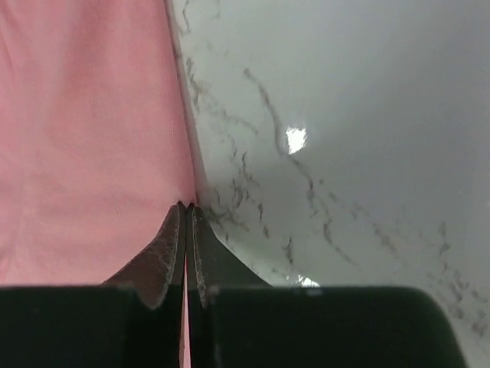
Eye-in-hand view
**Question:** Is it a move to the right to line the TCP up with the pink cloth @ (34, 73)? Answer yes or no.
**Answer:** No

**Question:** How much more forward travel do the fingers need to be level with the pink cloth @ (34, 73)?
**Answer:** Approximately 0.068 metres

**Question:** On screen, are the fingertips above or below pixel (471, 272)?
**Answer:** Above

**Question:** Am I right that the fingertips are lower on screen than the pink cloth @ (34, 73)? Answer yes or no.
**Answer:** Yes

